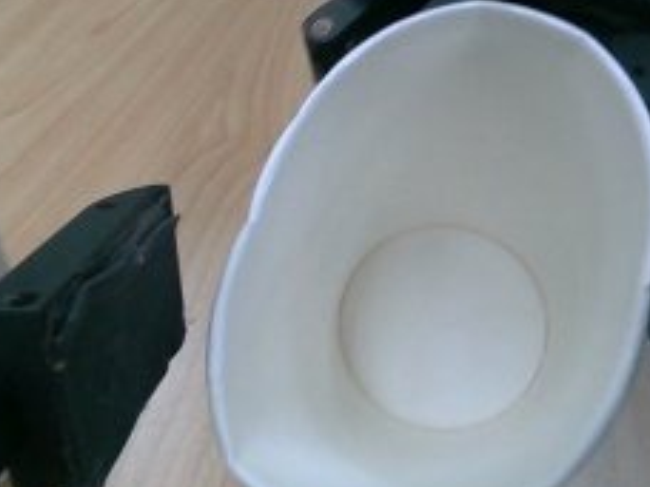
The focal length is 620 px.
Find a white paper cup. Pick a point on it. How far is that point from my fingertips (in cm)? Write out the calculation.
Where the fingertips would meet: pixel (431, 241), depth: about 11.2 cm
White paper cup: pixel (431, 309), depth: about 13.6 cm
Forward = object depth - fingertip depth = 13.6 - 11.2 = 2.4 cm
Right of the fingertips: about 0.2 cm
Down from the fingertips: about 1.5 cm
Straight-line distance = sqrt(forward^2 + right^2 + down^2) = sqrt(2.4^2 + 0.2^2 + 1.5^2) = 2.8 cm
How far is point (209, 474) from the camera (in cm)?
21.0
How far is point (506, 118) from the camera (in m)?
0.114
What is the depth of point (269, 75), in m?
0.380
